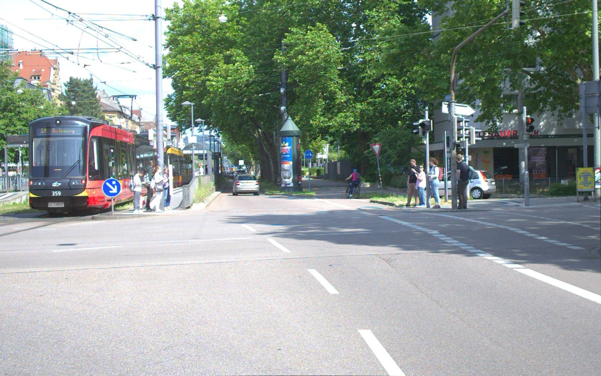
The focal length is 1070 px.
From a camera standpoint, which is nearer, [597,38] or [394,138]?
[597,38]

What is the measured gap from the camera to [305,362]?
892 centimetres

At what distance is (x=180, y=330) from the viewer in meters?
10.7

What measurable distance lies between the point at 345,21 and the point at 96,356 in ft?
236

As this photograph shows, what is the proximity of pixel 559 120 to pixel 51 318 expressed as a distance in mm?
62997

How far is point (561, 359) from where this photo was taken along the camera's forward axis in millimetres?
9058

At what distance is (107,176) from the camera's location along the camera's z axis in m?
33.9

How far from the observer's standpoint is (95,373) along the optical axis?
8.47 meters

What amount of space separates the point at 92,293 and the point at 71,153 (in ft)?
100

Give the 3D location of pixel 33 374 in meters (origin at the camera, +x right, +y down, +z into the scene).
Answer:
(-2.08, 1.48, 8.41)

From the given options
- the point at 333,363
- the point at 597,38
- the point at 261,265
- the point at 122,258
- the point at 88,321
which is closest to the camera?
the point at 333,363

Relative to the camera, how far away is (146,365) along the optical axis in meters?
8.82

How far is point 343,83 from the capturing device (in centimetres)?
7784

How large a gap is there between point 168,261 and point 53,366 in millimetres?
9278

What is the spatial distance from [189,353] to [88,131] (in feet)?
93.0

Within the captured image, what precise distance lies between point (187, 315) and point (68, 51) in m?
28.9

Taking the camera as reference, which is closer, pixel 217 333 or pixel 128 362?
pixel 128 362

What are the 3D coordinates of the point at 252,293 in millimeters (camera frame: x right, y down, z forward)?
(-588, 1392, 13730)

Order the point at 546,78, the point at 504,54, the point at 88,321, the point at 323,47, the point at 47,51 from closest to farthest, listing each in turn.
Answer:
the point at 88,321
the point at 47,51
the point at 504,54
the point at 546,78
the point at 323,47

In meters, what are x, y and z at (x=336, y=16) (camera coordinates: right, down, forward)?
(2.82, -12.16, 78.47)

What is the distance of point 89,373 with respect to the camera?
28.0 feet

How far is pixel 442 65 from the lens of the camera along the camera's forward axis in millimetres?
55776

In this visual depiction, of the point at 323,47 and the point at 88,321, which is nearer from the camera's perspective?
the point at 88,321
